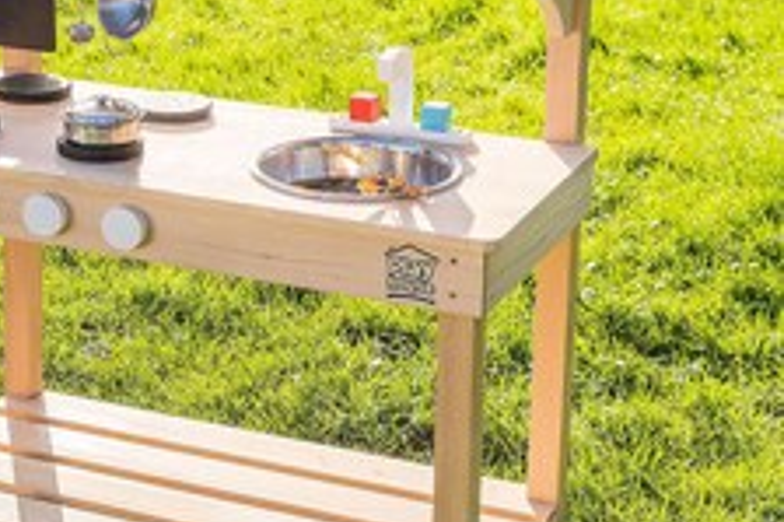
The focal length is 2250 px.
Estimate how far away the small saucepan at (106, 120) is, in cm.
381.2
